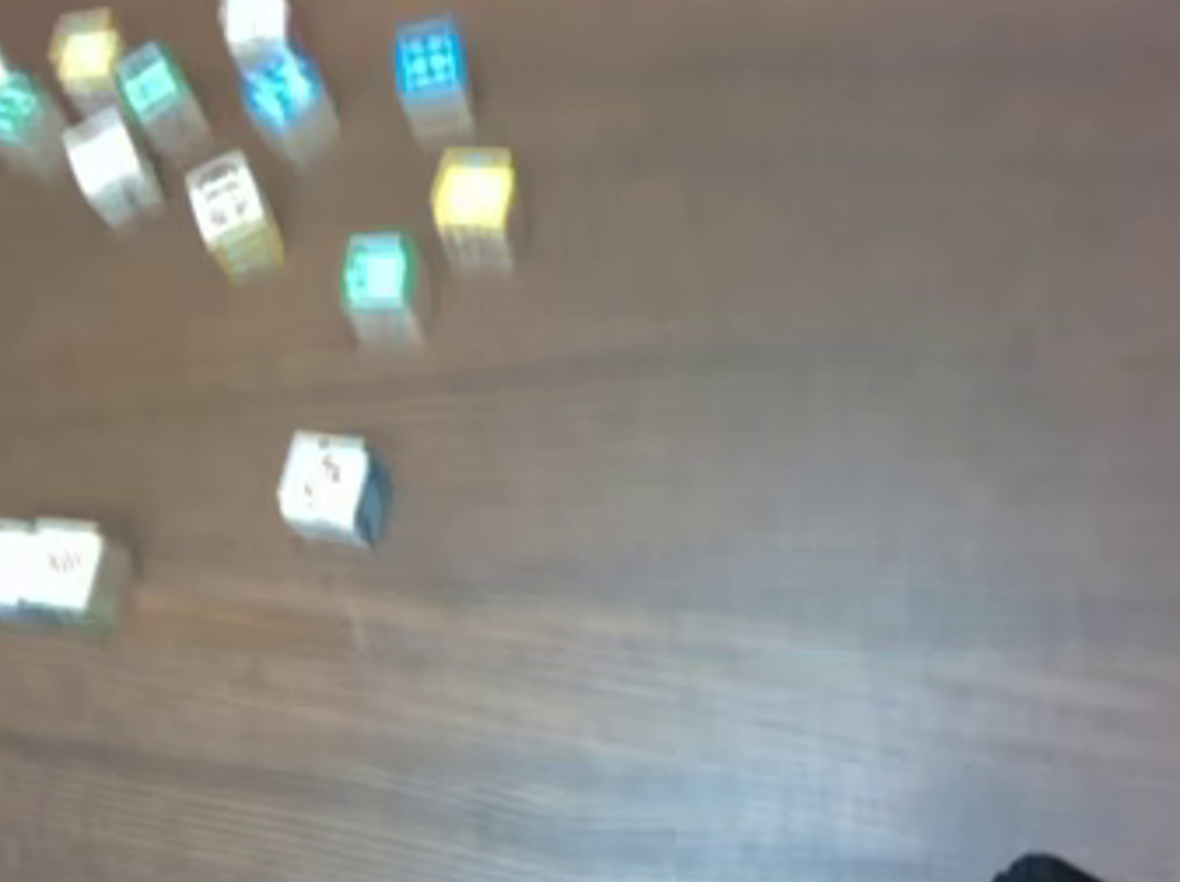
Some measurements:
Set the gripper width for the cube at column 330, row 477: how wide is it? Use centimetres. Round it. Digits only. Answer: 4
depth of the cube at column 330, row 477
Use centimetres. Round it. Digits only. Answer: 44
